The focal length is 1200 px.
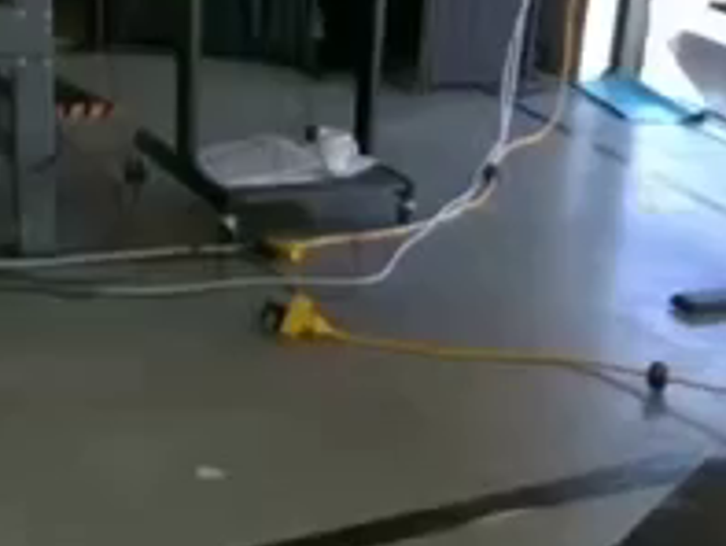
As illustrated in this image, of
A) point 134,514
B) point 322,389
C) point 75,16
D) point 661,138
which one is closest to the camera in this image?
point 134,514

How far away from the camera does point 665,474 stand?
2.260m

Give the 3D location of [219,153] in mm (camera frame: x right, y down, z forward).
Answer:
(-362, -321, 3440)

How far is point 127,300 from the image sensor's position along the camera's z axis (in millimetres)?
2861

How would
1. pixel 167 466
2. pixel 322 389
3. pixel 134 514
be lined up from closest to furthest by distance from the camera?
1. pixel 134 514
2. pixel 167 466
3. pixel 322 389

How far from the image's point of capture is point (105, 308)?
2.803m

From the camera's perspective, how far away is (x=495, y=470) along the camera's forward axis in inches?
88.17

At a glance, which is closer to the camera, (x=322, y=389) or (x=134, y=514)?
(x=134, y=514)

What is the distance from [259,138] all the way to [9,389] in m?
1.397

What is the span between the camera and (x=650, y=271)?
3314mm

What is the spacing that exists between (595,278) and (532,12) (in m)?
2.137

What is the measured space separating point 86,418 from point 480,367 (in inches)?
31.90

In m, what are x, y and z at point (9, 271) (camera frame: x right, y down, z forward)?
(-0.754, -0.001, 2.948)

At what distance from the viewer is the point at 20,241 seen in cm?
306.1

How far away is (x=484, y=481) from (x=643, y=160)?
2.484m

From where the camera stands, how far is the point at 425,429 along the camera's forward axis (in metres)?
2.386

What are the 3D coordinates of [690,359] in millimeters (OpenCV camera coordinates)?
(780, 208, 2792)

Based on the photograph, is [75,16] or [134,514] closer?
[134,514]

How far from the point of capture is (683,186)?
4129mm

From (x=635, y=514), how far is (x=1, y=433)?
1098 millimetres

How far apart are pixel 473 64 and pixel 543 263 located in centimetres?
172.9

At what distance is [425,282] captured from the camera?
3127 mm

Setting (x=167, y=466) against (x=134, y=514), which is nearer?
(x=134, y=514)
